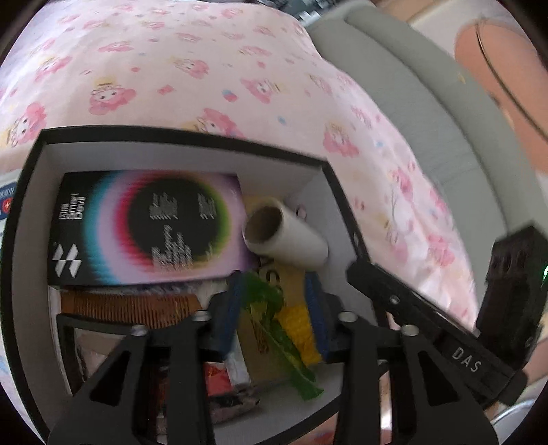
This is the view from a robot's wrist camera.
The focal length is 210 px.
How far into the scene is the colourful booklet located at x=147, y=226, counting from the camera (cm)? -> 14.5cm
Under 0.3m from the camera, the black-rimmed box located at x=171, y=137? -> Yes
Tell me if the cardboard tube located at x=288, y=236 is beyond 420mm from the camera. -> No
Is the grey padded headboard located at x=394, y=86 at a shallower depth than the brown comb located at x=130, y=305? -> No
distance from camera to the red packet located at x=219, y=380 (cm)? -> 13.0cm
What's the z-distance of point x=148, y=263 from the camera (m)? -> 0.134m
